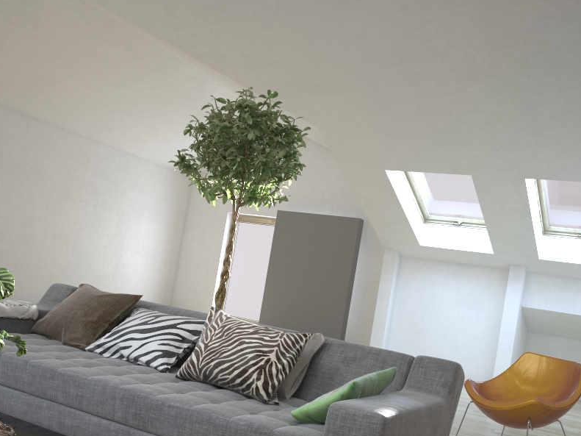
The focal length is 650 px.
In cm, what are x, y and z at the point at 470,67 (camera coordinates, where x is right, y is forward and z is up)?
(162, 594, 134)

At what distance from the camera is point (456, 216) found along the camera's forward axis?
9030mm

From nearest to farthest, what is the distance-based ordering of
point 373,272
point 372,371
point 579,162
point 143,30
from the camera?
point 372,371 → point 579,162 → point 143,30 → point 373,272

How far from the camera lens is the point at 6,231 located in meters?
9.57

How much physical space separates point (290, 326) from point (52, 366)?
8.56 m

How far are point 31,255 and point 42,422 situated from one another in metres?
7.84

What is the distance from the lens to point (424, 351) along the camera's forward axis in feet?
30.8

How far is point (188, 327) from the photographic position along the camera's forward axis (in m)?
3.20

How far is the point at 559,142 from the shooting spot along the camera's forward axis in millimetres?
6380

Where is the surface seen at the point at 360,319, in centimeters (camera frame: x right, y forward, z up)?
(118, 1086, -171)

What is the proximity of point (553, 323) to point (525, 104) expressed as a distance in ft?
13.5

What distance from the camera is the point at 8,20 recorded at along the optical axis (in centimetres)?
767

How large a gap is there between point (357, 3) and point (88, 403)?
4.32 metres

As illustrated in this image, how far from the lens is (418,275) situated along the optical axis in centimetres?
964

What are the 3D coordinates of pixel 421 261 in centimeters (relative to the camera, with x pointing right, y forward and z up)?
(196, 965, -65)

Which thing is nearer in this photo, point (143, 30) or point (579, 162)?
point (579, 162)

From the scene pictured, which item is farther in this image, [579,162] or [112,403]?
[579,162]

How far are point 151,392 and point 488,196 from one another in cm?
596

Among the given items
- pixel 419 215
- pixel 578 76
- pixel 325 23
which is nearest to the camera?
pixel 578 76

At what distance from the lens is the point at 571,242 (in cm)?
832

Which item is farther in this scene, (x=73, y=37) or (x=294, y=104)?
(x=73, y=37)

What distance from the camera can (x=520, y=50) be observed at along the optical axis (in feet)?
18.3

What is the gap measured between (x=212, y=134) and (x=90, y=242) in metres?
7.76
